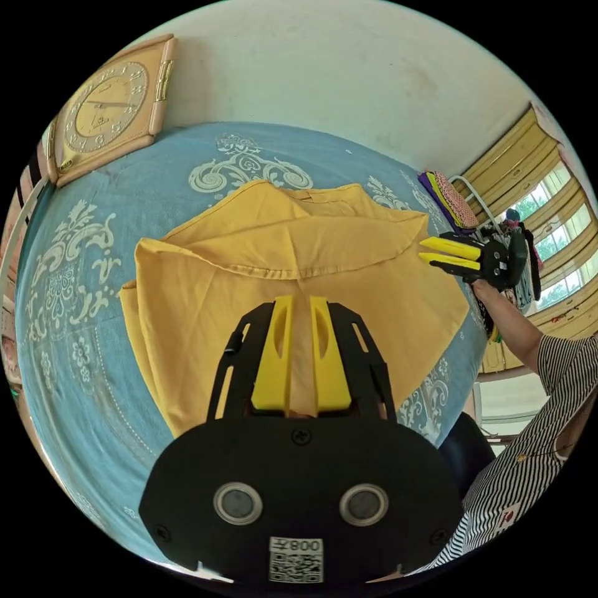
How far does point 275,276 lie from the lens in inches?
8.57

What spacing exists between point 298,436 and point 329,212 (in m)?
0.336

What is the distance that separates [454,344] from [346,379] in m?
0.491

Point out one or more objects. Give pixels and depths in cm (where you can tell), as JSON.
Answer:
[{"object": "black rounded seat", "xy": [467, 448]}, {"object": "striped sleeve", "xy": [562, 360]}, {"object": "blue patterned cover", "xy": [61, 280]}, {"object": "yellow t-shirt", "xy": [280, 249], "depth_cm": 22.1}, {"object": "framed clock", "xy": [109, 109]}]

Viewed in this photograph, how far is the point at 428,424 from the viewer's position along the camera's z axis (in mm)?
249

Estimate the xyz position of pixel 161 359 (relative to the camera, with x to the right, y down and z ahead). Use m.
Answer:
(-0.149, 0.058, 0.145)

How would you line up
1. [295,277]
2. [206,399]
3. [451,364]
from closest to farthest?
[206,399], [295,277], [451,364]

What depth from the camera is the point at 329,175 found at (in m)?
0.380

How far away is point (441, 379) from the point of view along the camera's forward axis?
0.989 feet

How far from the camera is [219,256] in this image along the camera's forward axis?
198 mm

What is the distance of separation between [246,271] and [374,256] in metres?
0.224

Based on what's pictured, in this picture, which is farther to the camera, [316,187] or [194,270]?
[316,187]

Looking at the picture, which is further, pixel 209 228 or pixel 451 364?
pixel 451 364

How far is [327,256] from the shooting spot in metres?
0.250

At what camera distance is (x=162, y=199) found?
0.212 m

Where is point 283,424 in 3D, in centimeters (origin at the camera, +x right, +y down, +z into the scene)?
(-0.6, 4.0, 5.0)

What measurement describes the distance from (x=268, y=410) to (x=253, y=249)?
0.633ft

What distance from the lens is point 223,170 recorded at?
10.75 inches
